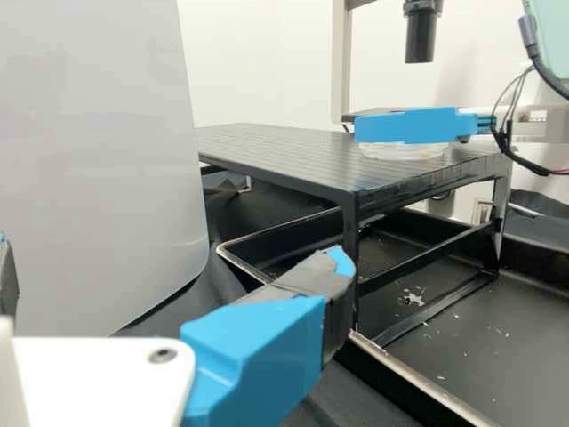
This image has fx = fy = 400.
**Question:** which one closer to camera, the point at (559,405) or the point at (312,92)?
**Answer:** the point at (559,405)

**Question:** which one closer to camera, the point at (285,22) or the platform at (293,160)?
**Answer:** the platform at (293,160)

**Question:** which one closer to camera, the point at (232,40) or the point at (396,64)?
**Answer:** the point at (396,64)

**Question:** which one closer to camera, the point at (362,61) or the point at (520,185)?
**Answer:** the point at (520,185)

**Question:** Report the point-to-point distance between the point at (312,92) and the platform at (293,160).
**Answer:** 74.6 centimeters

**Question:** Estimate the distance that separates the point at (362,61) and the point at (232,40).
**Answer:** 34.2 centimeters

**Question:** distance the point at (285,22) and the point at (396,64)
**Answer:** 37.7 centimeters

